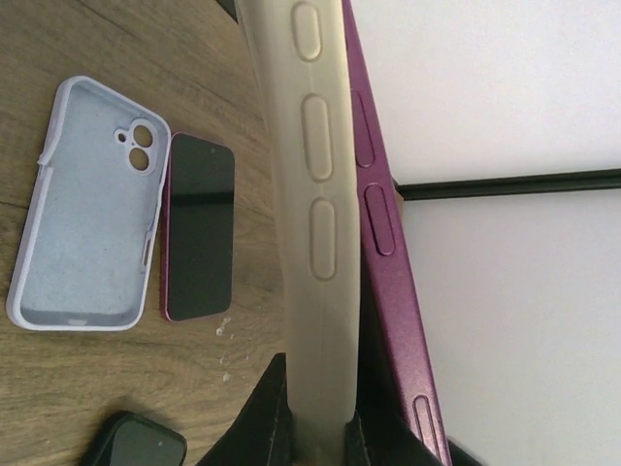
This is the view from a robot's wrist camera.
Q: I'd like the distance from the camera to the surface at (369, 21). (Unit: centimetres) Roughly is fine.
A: Maybe 40 centimetres.
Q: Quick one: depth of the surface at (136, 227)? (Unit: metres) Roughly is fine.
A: Maybe 0.26 metres.
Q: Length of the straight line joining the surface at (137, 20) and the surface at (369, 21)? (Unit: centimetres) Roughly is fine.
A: ~24 centimetres
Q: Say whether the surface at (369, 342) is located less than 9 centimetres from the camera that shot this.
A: Yes
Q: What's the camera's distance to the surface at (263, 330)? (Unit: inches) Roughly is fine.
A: The depth is 15 inches.
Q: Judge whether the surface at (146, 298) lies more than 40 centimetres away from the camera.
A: No
